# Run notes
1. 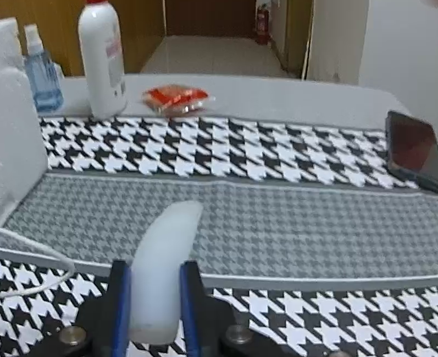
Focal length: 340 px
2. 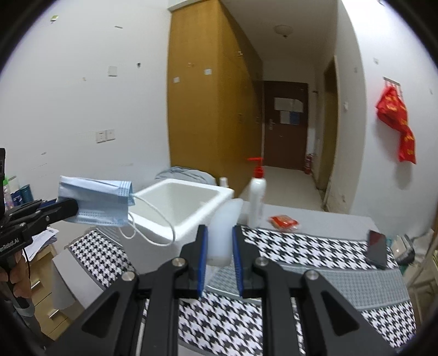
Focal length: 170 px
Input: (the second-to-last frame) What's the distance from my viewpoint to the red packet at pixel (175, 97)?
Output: Roughly 0.410m.
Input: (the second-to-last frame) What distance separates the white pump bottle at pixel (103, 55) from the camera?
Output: Somewhere near 0.361m.
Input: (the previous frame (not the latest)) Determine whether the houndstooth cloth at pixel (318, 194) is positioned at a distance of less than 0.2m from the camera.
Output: No.
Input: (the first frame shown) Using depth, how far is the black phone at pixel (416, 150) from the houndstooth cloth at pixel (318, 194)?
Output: Just about 0.172m.
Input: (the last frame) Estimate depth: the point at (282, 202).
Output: 2.215m from the camera.
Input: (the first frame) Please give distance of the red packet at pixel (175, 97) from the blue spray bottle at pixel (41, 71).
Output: I'd say 0.192m.
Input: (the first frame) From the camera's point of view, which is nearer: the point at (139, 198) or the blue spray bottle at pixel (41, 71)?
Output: The point at (139, 198) is nearer the lens.
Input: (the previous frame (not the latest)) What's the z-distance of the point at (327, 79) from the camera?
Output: Roughly 1.673m.
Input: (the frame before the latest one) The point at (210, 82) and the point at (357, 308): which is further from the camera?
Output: That's the point at (210, 82).
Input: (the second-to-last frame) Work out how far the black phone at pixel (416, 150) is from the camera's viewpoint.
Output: Its depth is about 0.369m.
